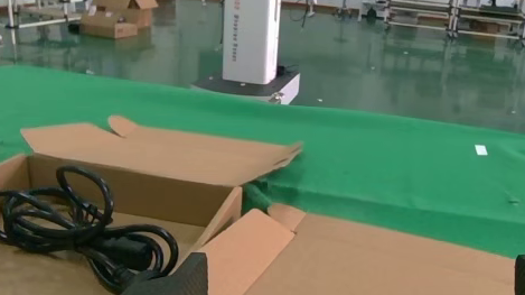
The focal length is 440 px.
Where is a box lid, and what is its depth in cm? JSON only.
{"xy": [142, 149], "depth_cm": 59.6}
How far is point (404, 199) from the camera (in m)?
0.541
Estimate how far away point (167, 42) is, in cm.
452.8
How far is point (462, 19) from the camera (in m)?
6.319
